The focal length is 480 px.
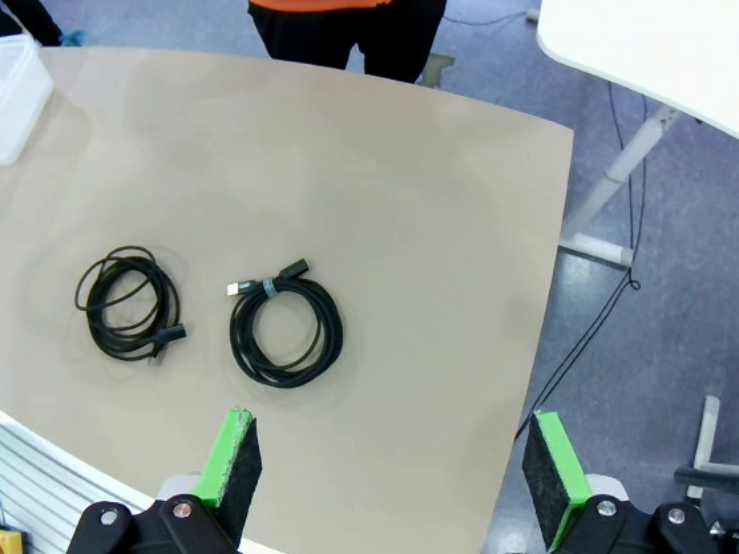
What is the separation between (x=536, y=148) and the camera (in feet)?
1.916

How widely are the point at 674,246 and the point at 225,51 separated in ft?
6.187

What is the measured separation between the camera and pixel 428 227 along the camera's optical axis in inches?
22.01

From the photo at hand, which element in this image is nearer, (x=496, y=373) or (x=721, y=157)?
(x=496, y=373)

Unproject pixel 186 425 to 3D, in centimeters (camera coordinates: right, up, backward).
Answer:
(-20.9, -16.8, -50.6)

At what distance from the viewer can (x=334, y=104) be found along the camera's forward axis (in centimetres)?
61.5

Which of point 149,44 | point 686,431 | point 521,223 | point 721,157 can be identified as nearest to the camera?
point 521,223

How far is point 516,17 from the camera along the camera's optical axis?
5.749 ft

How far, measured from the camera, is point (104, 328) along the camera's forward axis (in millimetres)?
535

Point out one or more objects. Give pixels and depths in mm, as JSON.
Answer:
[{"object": "bin", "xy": [12, 80], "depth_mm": 550}]

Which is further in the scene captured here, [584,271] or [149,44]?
[149,44]

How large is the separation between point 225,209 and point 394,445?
34.5 cm

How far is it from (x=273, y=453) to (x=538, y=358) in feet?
3.574

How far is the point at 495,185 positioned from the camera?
1.875 feet

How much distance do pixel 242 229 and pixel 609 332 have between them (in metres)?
1.248

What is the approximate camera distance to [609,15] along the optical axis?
67.1cm

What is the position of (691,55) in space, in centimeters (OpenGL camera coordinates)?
(56.1, 39.8, -64.8)

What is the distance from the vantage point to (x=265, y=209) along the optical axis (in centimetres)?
57.6
